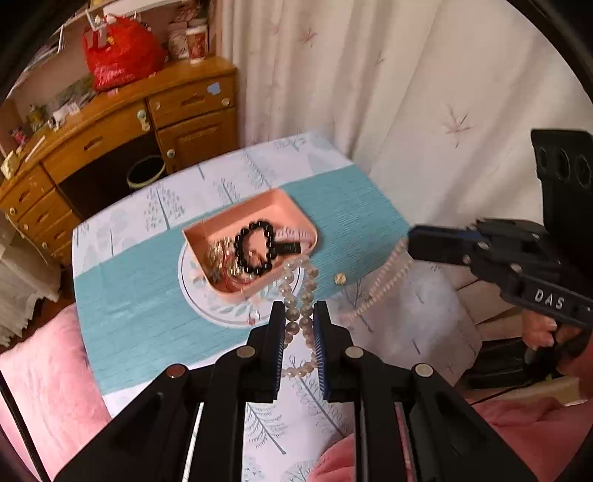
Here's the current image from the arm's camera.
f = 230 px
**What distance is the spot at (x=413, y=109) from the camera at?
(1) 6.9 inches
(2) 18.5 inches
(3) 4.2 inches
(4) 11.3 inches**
4

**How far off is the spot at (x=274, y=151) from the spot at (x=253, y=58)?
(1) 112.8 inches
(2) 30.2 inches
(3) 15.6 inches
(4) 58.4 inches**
3

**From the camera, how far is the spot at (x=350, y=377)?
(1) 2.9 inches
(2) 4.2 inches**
1

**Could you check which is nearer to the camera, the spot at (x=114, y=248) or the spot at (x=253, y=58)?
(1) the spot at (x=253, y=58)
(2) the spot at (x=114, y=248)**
2

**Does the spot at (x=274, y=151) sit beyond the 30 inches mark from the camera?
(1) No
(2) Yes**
1

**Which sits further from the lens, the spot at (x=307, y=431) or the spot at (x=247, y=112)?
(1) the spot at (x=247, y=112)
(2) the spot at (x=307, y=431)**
1

